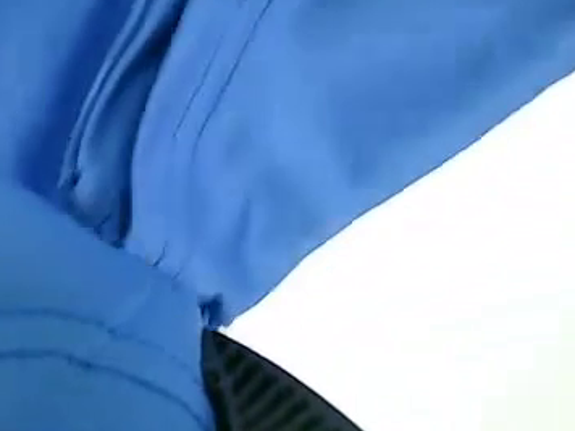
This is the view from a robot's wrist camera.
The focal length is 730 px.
depth reading for the surface at (435, 129): 18.5 cm
Euclidean the surface at (514, 192)–the cloth at pixel (385, 47): 6.1 cm
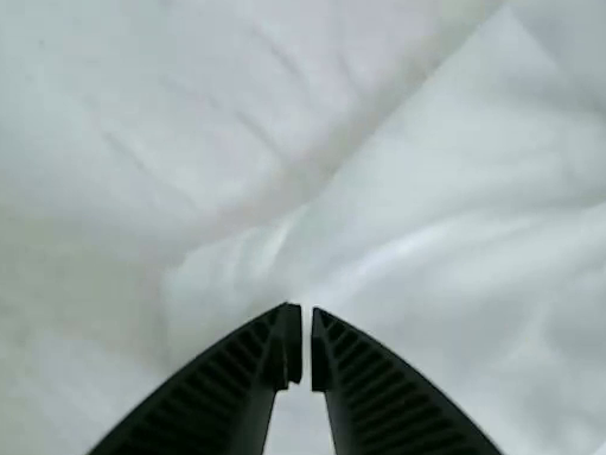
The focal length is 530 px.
depth reading for the white cloth at pixel (483, 232): 15.7 cm
Euclidean the white cloth at pixel (483, 232)–the surface at (17, 2): 14.2 cm
